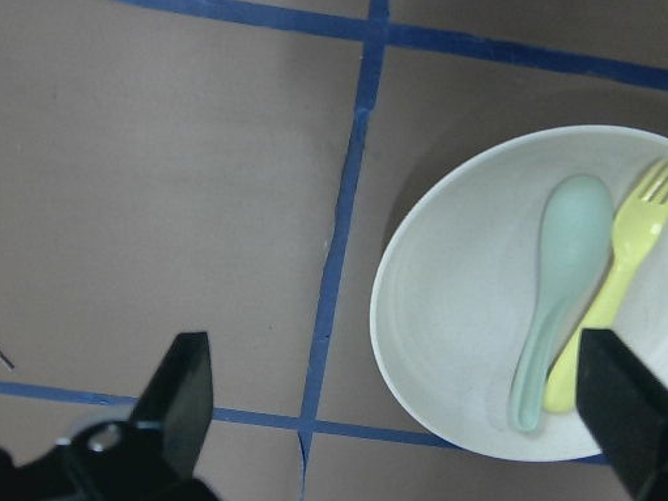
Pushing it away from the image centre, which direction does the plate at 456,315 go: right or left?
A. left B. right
B.
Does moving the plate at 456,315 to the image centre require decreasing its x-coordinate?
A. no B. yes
B.
